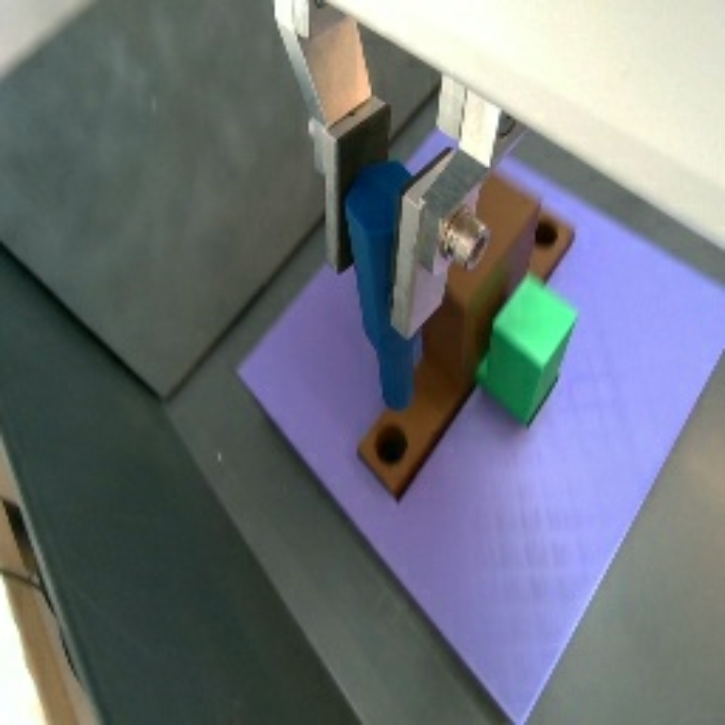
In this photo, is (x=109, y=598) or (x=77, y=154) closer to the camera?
(x=109, y=598)

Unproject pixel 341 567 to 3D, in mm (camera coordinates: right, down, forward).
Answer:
(-9, 103, 300)

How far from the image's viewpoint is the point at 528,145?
409 millimetres

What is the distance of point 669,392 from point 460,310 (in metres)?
0.139

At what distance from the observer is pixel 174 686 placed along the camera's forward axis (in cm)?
18.7

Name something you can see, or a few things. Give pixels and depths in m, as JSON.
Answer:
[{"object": "board", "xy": [564, 567], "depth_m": 0.227}]

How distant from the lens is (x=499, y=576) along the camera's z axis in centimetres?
23.1

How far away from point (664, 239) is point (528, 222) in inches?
8.15

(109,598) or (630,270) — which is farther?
(630,270)

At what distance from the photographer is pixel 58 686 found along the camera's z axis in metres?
0.300

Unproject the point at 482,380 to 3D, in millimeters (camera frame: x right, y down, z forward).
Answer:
(78, 7, 267)

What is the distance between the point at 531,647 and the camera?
0.217 meters

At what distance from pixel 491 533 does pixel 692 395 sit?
12.9cm

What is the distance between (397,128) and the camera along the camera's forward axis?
441 mm

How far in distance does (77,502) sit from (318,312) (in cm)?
16.8

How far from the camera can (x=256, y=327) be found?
39.0 cm

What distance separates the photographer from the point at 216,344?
0.392 metres

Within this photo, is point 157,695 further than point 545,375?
No
